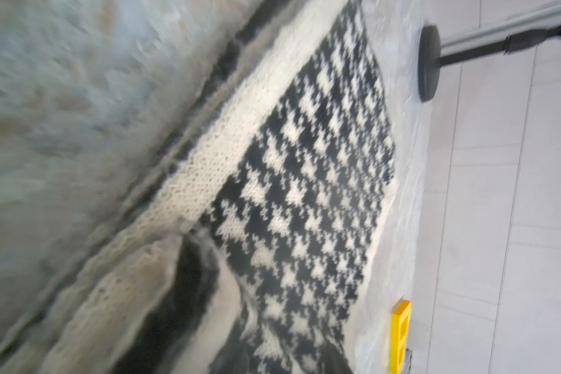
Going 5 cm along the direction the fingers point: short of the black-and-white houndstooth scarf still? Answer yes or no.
yes
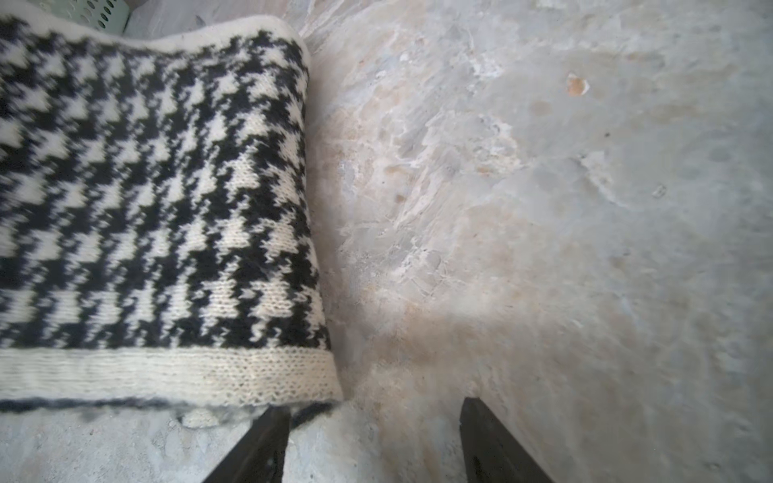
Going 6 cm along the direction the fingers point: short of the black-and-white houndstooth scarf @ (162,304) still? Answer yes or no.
no
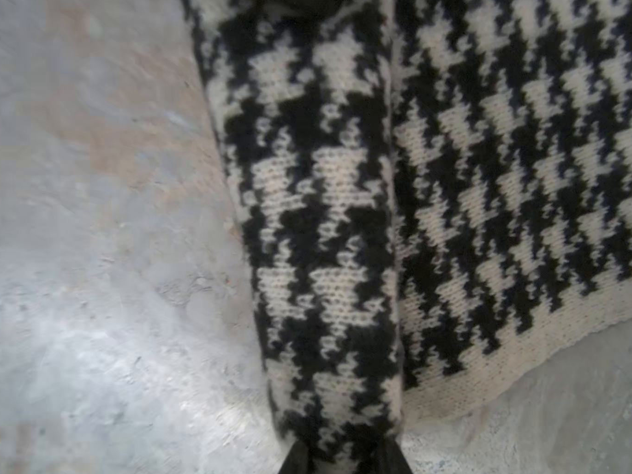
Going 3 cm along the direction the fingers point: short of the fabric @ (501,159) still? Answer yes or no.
yes
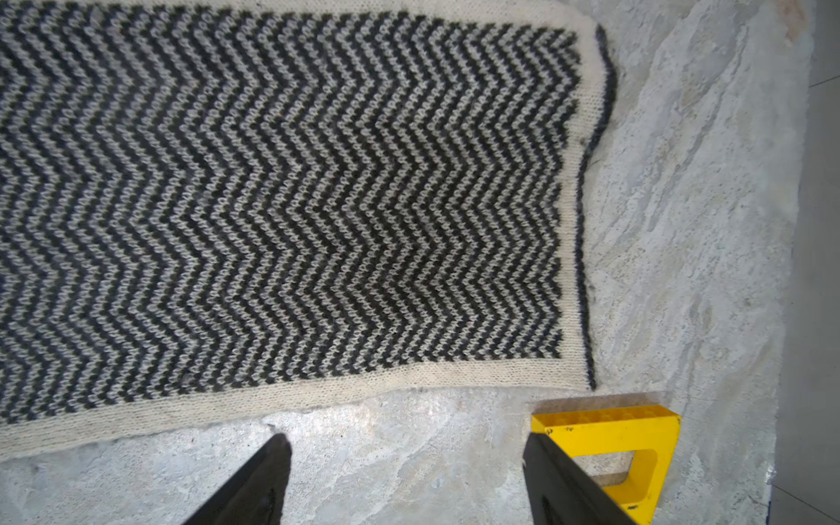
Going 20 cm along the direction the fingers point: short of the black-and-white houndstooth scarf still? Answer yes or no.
no
